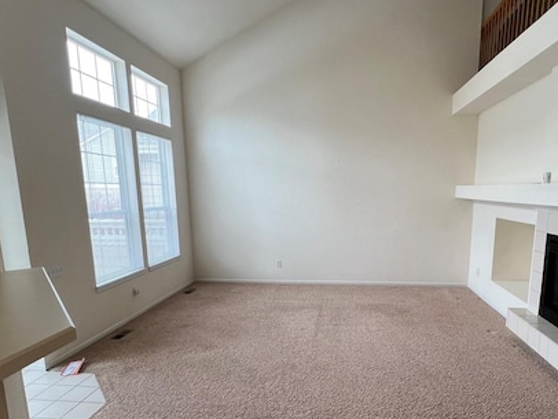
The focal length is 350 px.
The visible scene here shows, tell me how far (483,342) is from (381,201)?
239cm

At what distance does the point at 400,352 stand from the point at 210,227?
3.42 metres

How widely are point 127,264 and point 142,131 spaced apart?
1.53m

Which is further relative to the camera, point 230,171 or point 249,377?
point 230,171

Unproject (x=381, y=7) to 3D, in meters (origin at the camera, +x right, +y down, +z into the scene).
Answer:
(1.37, -2.57, 4.70)

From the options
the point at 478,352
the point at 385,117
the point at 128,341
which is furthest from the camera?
the point at 385,117

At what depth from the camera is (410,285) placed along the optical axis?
471 centimetres

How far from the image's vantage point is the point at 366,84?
478cm

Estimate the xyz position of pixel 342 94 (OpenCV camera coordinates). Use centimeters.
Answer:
(91, -153, 485)

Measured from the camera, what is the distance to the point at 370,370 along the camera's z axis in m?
2.50

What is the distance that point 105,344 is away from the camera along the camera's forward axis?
3.28 meters

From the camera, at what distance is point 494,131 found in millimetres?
3968

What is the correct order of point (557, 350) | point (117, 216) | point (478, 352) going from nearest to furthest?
point (557, 350) → point (478, 352) → point (117, 216)

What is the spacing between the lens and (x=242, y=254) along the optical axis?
5242 millimetres

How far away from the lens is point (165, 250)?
486cm

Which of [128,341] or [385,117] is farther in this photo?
[385,117]

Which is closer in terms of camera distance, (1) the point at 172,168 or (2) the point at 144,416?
(2) the point at 144,416

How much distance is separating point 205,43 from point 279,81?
103 centimetres

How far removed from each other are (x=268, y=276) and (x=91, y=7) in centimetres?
356

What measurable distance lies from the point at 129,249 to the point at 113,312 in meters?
0.78

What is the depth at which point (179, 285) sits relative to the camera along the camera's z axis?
16.3 ft

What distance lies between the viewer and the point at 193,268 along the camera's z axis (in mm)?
5399

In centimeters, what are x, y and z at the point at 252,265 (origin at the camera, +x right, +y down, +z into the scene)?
(-36, 88, 522)
